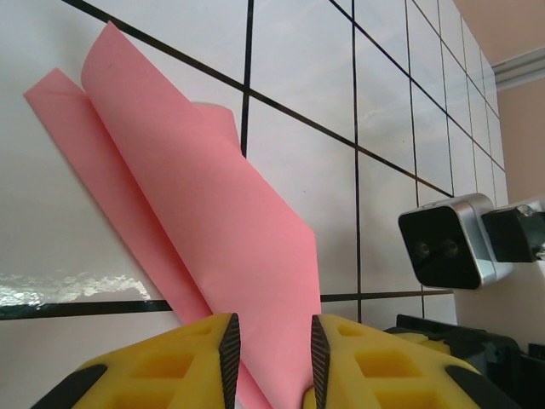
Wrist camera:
Question: Should you shift left or right to be lined up with the paper at (x=157, y=158)? Answer in a sentence.
Answer: To line up with the paper at (x=157, y=158), the gripper must shift left.

Question: I need the distance between the fingertips and the white tile at (x=301, y=42). (in cm) Answer in a sentence.
Answer: The gap between the jaw tips and the white tile at (x=301, y=42) is about 17.2 cm.

Question: How far is the paper at (x=157, y=158) from me, looking through this camera? (in cm) Answer in a sentence.
Answer: Measured from the camera, the paper at (x=157, y=158) is 12.5 cm away.

